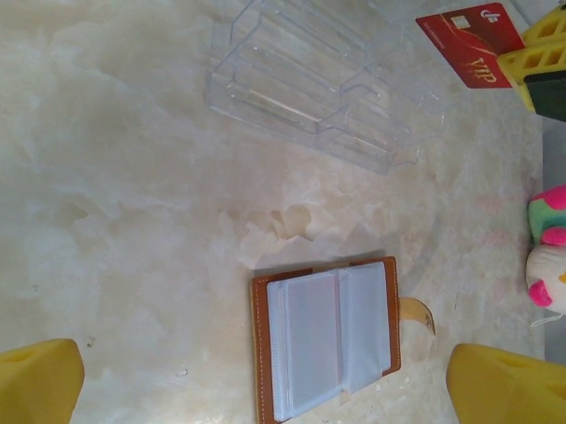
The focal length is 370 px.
Question: If the red card near 470,42 were slid sideways to the nearer side edge of the photo, which edge would it reach, left or right?
1: left
2: right
Answer: 2: right

Question: Where, right or left, would the red card near 470,42 be in a left-right mirrored copy of the picture?
1: left
2: right
Answer: 1: left

